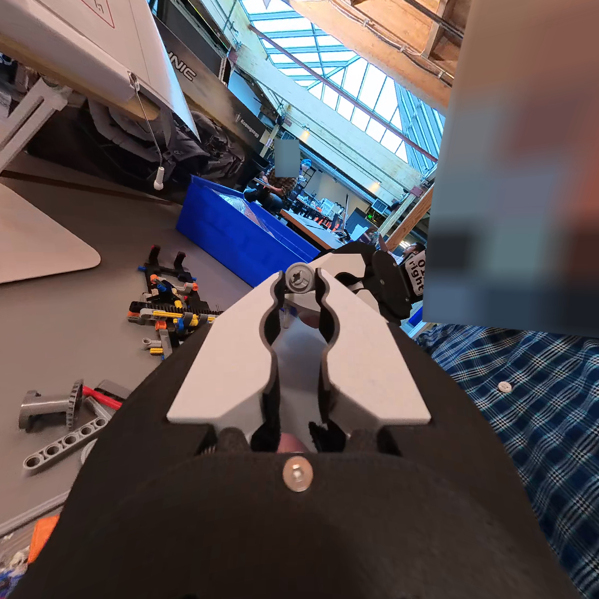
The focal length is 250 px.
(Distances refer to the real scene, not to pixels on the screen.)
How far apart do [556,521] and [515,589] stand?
23.9 cm

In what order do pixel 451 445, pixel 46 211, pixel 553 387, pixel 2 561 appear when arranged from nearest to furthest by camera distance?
pixel 451 445, pixel 2 561, pixel 553 387, pixel 46 211

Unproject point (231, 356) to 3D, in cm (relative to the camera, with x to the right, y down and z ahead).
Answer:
(-2.2, 1.8, 8.0)

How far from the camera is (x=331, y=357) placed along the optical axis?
79 millimetres

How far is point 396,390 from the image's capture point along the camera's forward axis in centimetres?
6.9

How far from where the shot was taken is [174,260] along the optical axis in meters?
0.380

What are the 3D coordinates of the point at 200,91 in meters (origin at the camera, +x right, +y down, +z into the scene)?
(-0.186, -0.390, 0.471)

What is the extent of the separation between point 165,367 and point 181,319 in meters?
0.184

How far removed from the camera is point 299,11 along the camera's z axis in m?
3.664

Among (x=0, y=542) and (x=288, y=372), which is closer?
(x=0, y=542)

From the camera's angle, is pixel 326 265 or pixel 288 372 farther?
pixel 288 372

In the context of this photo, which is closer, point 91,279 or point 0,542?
point 0,542

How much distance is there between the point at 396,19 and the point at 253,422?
193.09 inches

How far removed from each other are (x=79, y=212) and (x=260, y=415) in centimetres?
40.9

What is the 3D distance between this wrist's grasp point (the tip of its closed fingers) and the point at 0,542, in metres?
0.178

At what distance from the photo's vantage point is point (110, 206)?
0.396 m

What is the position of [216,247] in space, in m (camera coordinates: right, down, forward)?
(-0.154, -0.096, 0.463)

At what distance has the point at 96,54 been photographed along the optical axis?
179mm

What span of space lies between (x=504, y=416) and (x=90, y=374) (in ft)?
1.190

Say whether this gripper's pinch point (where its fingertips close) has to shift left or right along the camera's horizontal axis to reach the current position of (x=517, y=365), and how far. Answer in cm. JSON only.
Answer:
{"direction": "right", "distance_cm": 23.0}

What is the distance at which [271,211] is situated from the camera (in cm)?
380.9

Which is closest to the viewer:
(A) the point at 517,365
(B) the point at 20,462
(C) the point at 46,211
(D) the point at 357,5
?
(B) the point at 20,462

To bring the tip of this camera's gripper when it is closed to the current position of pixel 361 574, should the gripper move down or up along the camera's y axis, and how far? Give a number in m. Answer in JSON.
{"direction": "down", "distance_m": 0.057}

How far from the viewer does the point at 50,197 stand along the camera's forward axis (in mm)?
320

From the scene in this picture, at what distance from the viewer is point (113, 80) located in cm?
20.1

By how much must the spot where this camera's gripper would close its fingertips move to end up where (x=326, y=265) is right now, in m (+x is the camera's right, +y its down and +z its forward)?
(0.023, -0.013, 0.057)

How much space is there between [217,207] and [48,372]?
0.339 meters
